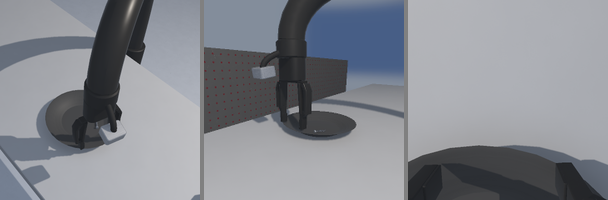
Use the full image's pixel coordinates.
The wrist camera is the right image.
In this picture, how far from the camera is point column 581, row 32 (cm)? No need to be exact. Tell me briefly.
Seen from the camera, point column 581, row 32 lies at a depth of 14 cm.

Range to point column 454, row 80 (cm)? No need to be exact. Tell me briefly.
Seen from the camera, point column 454, row 80 lies at a depth of 15 cm.

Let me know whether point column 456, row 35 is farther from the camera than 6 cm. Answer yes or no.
yes

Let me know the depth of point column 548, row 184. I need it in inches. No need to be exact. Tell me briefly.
Point column 548, row 184 lies at roughly 6 in from the camera.

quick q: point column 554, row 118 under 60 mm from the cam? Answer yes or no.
no

